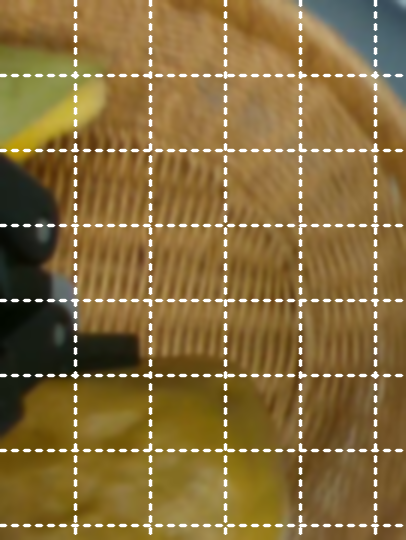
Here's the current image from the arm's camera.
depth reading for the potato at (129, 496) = 0.14 meters.
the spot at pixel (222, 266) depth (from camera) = 0.35 meters.
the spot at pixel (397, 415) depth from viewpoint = 0.32 meters.
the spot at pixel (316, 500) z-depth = 0.33 meters.
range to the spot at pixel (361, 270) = 0.34 meters.
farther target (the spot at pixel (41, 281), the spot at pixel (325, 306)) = The spot at pixel (325, 306).
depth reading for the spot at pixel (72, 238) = 0.35 meters.
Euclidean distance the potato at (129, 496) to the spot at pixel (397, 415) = 0.20 meters.
